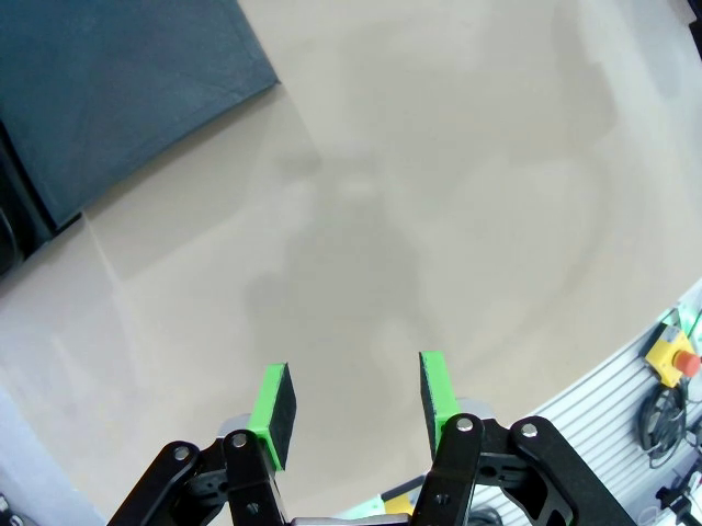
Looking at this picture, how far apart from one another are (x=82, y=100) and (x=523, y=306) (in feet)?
1.397

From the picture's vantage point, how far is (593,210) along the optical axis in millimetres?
352

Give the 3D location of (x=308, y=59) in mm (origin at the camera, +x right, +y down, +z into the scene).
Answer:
(-37, -182, 313)

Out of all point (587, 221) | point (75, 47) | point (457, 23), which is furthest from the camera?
point (587, 221)

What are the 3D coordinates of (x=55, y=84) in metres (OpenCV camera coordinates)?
(-0.230, -0.143, 0.223)

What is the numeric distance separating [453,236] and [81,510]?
0.574 metres

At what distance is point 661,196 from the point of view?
355mm

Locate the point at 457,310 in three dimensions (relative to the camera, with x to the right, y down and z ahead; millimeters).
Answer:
(98, 39, 358)

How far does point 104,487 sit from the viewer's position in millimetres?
367

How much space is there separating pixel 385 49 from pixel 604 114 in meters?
0.239

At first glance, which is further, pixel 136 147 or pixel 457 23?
pixel 457 23

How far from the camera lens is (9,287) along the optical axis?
322 millimetres

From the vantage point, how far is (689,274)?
37.5 cm

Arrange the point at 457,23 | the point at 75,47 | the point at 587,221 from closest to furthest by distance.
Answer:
the point at 75,47, the point at 457,23, the point at 587,221

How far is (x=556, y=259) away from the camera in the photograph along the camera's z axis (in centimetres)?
35.7

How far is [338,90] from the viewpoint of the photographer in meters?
0.320

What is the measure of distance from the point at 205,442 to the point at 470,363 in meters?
0.278

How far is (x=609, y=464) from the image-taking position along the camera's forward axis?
58.2cm

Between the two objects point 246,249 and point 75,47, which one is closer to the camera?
point 75,47

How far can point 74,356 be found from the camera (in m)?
0.340

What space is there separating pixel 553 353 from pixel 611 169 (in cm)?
20.4

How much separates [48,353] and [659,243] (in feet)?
2.293
